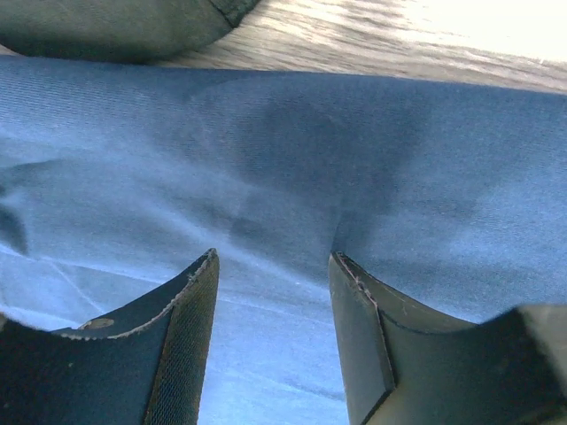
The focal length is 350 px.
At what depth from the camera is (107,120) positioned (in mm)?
118

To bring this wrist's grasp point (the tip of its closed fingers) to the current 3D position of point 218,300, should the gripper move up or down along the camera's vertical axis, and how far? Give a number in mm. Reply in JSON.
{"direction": "down", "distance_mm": 31}

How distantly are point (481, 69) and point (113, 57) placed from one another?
4.93 inches

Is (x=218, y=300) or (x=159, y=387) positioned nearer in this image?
(x=159, y=387)

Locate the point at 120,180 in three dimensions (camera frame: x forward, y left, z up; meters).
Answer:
(0.162, 0.077, 0.016)

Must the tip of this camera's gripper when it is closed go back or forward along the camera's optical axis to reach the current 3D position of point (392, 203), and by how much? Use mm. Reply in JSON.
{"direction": "back", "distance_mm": 24}

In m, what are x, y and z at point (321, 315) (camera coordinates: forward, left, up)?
(0.186, -0.020, -0.054)

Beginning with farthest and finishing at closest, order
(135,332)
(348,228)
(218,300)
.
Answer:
(218,300)
(348,228)
(135,332)

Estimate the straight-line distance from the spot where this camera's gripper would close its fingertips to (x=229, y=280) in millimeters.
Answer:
45

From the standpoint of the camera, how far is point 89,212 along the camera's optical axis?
17.9cm

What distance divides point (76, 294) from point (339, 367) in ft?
0.611

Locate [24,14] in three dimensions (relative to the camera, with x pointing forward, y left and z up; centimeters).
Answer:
(11.4, 8.6, 6.6)

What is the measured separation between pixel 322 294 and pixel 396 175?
0.256ft

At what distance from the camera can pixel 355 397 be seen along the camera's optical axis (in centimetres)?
10.0

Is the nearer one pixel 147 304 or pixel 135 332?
pixel 135 332

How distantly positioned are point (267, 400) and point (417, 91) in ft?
0.779

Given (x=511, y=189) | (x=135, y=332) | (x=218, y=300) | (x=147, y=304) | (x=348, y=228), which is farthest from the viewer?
(x=218, y=300)

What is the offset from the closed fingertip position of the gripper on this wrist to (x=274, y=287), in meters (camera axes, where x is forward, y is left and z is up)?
(0.031, 0.002, -0.020)

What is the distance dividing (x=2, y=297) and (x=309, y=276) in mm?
267

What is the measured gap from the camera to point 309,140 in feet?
0.383

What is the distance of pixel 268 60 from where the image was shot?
0.400 ft

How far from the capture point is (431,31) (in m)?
0.104

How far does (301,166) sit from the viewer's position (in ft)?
0.406

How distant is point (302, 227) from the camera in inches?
5.78

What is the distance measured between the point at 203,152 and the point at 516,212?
0.108 meters

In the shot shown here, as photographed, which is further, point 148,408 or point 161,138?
point 161,138

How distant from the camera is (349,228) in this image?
0.139m
